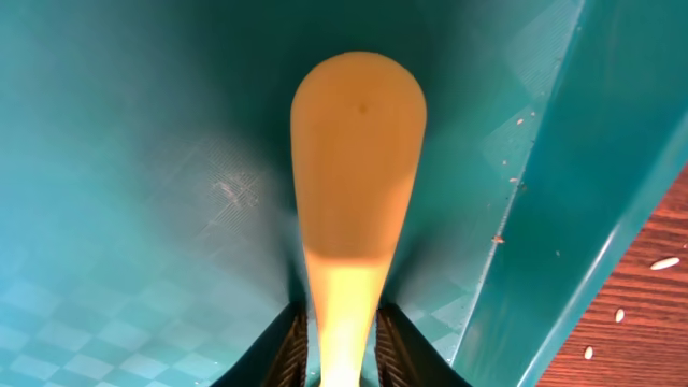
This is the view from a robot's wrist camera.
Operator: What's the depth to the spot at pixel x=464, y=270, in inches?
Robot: 3.6in
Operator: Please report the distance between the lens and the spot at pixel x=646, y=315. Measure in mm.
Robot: 102mm
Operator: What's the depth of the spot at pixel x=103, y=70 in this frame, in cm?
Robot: 6.1cm
